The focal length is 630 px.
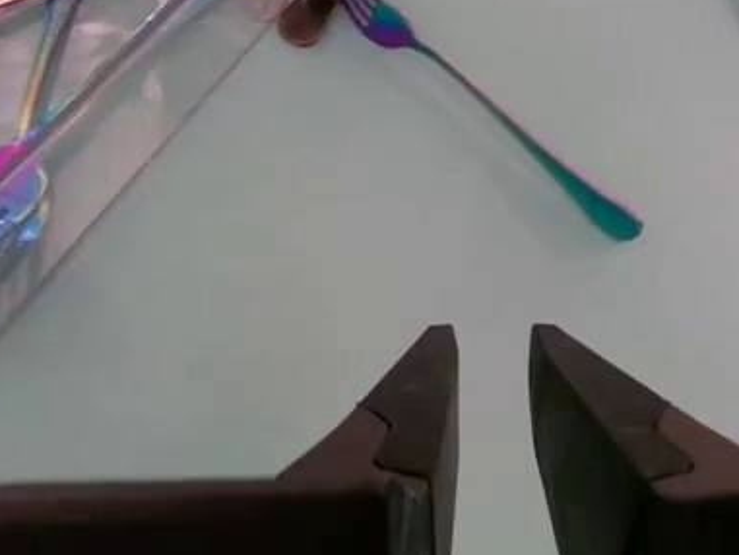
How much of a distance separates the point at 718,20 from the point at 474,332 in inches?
10.13

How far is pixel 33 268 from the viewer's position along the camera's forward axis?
0.240 meters

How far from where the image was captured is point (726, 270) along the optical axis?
302mm

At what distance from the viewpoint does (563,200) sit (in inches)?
11.61

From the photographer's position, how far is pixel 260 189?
26.7 centimetres

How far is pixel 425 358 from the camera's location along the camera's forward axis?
0.300 ft

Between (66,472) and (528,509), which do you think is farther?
(528,509)

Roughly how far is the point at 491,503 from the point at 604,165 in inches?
6.76

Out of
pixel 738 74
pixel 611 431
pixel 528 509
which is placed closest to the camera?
pixel 611 431

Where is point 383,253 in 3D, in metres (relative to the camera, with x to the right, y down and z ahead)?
(0.007, -0.010, 0.270)

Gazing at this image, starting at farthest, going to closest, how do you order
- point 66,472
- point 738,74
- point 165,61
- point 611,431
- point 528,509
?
point 738,74
point 165,61
point 528,509
point 66,472
point 611,431

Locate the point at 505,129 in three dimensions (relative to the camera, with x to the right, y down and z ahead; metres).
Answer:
(0.067, -0.072, 0.300)

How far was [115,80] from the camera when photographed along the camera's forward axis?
0.875 feet

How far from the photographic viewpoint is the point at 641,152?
313 mm

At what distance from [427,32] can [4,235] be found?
205 millimetres

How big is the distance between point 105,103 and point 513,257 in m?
0.183

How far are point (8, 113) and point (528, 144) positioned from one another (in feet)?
0.720

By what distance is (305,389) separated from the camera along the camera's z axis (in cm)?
24.7

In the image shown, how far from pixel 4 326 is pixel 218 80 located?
0.420 ft

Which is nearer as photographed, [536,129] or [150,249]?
[150,249]

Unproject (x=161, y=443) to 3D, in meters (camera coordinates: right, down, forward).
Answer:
(-0.073, 0.059, 0.232)

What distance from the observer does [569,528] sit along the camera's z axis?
0.272 ft
